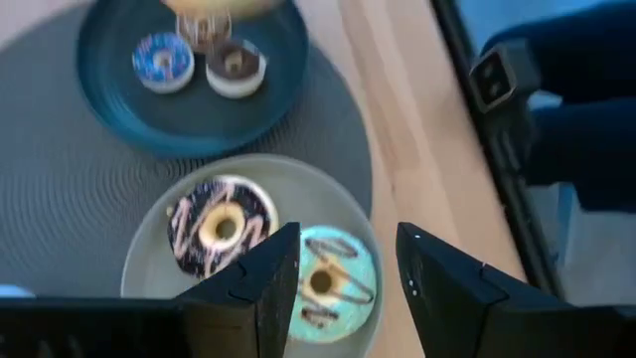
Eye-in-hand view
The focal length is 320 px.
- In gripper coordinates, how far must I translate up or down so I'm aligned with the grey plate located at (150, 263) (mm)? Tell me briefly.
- It's 81 millimetres down in the gripper's frame.
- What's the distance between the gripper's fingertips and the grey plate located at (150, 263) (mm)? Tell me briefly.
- 189 millimetres away.
